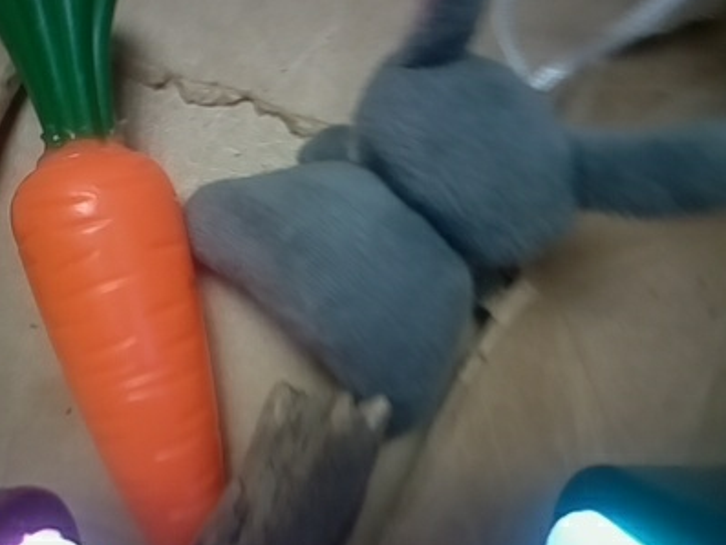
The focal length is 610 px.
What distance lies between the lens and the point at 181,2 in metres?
0.12

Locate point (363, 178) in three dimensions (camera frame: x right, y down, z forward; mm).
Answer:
(0, -14, 94)

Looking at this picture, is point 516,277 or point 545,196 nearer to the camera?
point 545,196

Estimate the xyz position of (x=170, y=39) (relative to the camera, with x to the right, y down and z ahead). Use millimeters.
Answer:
(-38, -47, 119)

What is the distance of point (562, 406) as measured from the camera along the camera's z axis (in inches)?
4.88

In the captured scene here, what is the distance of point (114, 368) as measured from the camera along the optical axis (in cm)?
9.7

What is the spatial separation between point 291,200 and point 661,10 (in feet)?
0.29

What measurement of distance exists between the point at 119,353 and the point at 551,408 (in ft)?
0.28

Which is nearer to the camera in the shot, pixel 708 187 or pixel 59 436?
pixel 708 187

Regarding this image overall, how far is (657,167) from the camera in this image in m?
0.08

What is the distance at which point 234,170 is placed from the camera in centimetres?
12.1

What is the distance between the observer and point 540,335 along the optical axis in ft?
0.41

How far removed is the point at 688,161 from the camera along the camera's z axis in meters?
0.08

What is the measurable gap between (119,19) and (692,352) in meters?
0.13

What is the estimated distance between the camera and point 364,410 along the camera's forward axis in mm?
101

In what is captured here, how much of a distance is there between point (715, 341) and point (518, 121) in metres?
0.07

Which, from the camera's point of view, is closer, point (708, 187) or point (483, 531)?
point (708, 187)

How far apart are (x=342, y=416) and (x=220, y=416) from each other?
2.8 cm

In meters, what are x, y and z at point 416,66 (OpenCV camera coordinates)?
(0.008, -0.029, 0.089)

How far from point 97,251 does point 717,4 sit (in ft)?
0.42

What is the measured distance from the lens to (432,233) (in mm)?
93
